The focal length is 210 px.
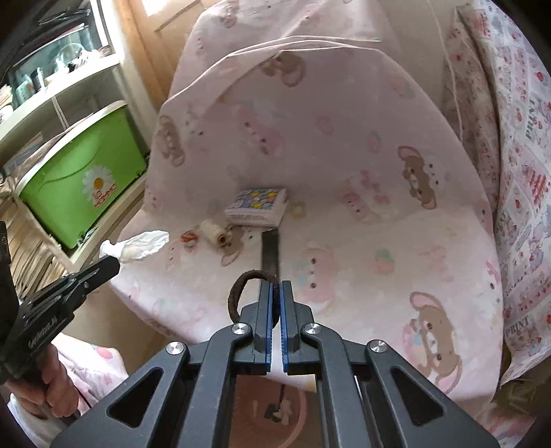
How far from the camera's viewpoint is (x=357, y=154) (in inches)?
9.11

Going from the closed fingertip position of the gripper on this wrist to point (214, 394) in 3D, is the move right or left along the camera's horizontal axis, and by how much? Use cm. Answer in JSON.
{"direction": "left", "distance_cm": 1.8}

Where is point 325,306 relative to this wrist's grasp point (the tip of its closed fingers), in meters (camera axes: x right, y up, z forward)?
(0.044, -0.031, 0.050)

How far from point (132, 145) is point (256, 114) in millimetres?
572

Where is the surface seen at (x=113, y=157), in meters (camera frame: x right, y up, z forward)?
(-0.497, 0.230, 0.480)

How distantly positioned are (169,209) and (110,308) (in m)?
0.399

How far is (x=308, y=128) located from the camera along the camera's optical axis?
0.725 feet

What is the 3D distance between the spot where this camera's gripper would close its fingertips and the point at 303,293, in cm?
7.5

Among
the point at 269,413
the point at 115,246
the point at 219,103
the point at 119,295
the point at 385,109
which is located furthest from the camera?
the point at 269,413

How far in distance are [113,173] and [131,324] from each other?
18.87 inches

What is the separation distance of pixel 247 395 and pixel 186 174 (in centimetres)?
57.2

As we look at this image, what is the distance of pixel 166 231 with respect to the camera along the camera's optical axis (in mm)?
342

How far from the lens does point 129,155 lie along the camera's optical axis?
1.770 feet

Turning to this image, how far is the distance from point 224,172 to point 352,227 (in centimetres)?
20.2

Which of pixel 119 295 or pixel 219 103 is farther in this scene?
pixel 119 295

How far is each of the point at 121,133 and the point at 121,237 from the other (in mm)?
404

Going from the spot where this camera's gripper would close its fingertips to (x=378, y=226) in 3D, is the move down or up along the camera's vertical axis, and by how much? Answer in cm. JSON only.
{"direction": "up", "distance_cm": 4.3}

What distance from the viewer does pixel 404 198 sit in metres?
0.239

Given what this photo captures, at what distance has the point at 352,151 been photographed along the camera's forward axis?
230 mm

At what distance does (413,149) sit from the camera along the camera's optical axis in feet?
0.693

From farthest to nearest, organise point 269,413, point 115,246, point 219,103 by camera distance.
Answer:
point 269,413
point 219,103
point 115,246

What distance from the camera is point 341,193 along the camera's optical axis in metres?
0.269

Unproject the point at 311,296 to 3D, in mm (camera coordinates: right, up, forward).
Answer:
(34, -61, 191)

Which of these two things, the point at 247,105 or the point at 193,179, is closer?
the point at 247,105

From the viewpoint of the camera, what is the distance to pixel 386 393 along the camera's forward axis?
0.138 ft

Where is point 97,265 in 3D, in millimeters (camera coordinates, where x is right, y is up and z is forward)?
(-150, -28, 130)

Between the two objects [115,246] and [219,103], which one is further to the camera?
[219,103]
